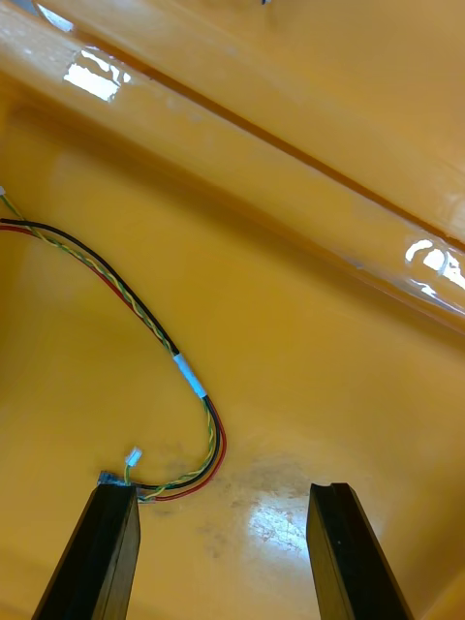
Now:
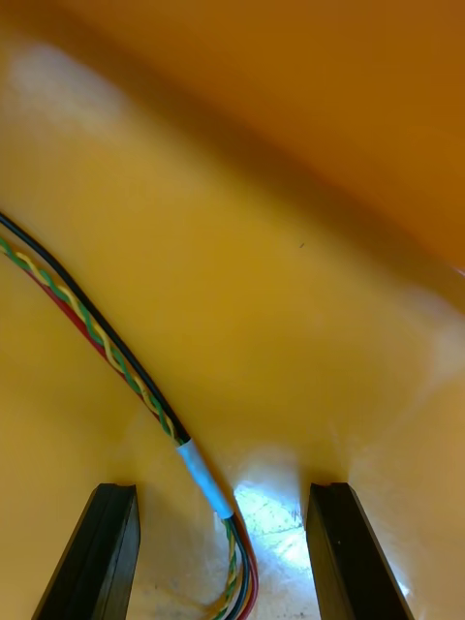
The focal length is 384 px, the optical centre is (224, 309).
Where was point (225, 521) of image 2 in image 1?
[203, 400]
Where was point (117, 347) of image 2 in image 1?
[138, 304]
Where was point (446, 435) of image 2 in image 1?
[316, 341]
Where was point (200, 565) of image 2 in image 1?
[191, 430]
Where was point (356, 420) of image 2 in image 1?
[267, 336]
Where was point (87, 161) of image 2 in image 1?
[119, 211]
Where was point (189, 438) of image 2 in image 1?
[179, 352]
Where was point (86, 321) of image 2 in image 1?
[122, 292]
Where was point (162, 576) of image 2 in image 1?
[170, 440]
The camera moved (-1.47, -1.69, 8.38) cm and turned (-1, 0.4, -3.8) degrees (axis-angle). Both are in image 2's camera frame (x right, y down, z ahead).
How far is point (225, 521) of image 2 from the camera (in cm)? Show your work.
Match in image 1: (203, 400)
Lens distortion: small
Corrected for the turn = (203, 400) rotated by (1, -0.4, 3.8) degrees = (195, 391)
Shift in y = 391 - 521 = -130 px
Pixels from centre = 391 - 309 = 82 px
Depth = (focal length * move down - pixels from centre * move ahead) / shift = (384 * (-1.69) - 82 * 8.38) / (-130) = (-648.96 - 687.16) / (-130) = -1336.12 / (-130) = 10.3 cm
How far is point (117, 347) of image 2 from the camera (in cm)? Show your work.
Match in image 1: (138, 304)
Lens distortion: small
Corrected for the turn = (138, 304) rotated by (1, -0.4, 3.8) degrees = (136, 291)
Shift in y = 291 - 347 = -56 px
Pixels from centre = 291 - 309 = -18 px
Depth = (focal length * move down - pixels from centre * move ahead) / shift = (384 * (-1.69) - (-18) * 8.38) / (-56) = (-648.96 - (-150.84)) / (-56) = -498.12 / (-56) = 8.9 cm
